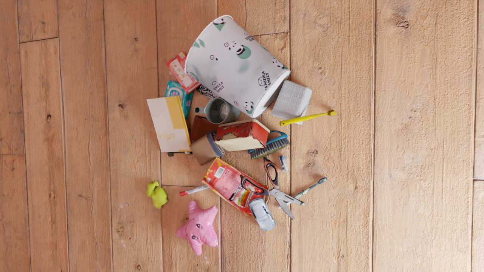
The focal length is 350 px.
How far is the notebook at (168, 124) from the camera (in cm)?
124.2
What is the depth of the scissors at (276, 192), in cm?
111.0
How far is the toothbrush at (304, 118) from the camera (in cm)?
101.9
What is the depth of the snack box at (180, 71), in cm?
120.5
